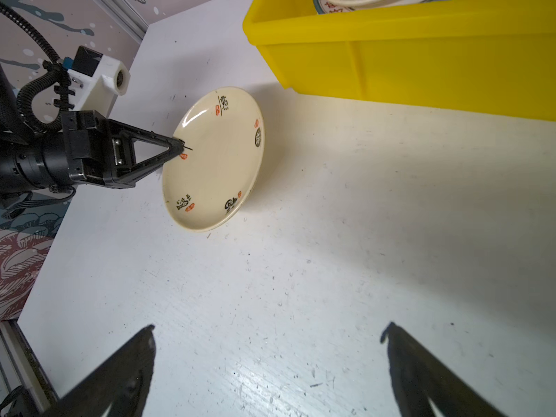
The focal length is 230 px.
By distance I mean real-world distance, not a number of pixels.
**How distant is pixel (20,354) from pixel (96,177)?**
approx. 452 mm

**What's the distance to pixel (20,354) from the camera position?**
approx. 430 mm

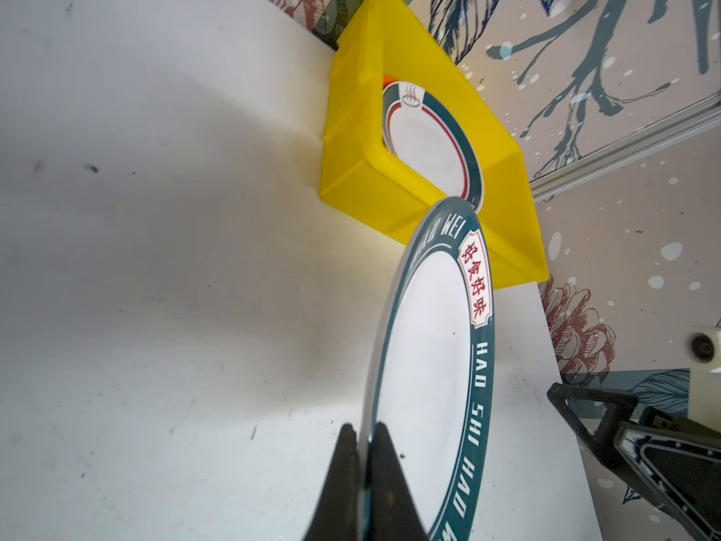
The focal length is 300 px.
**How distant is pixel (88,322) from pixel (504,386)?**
approx. 500 mm

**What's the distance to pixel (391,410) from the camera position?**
approx. 134 mm

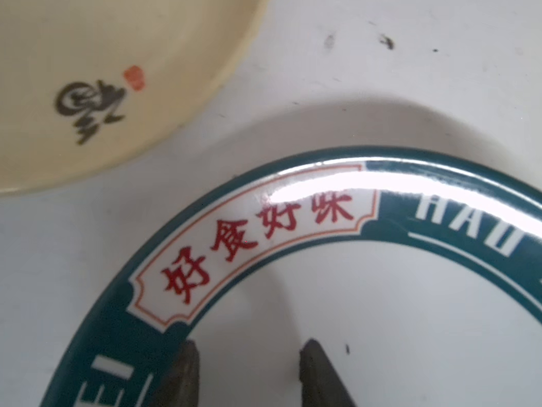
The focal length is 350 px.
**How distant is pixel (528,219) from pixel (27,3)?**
approx. 153 mm

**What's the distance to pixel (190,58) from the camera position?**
approx. 91 mm

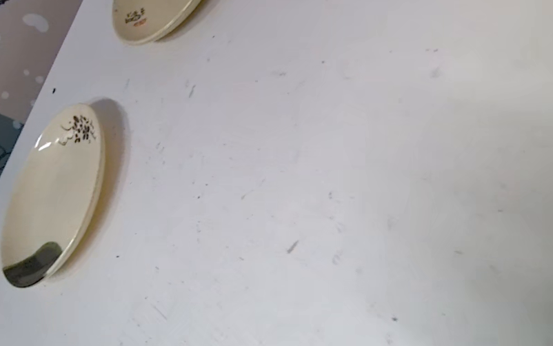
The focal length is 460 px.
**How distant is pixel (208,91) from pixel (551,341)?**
approx. 254 mm

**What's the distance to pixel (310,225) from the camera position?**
approx. 236 mm

